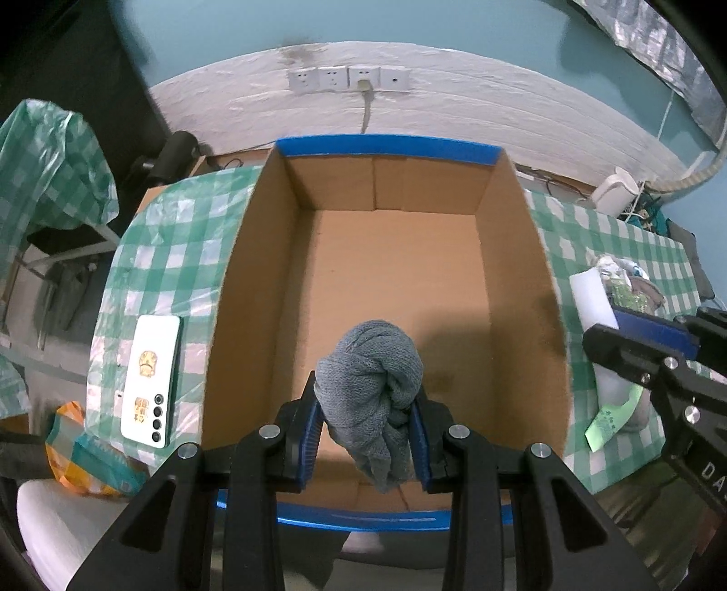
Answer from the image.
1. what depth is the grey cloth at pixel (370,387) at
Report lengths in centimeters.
Maybe 9.2 centimeters.
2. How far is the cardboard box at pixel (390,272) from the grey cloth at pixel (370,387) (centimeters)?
Close to 21.3 centimeters.
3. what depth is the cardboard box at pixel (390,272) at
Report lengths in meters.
0.293 meters.
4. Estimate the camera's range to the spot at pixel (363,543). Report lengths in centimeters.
It's about 20.0 centimeters away.
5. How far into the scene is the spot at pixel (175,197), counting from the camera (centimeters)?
Roughly 32.5 centimeters.
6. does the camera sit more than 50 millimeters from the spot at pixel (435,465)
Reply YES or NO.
YES.
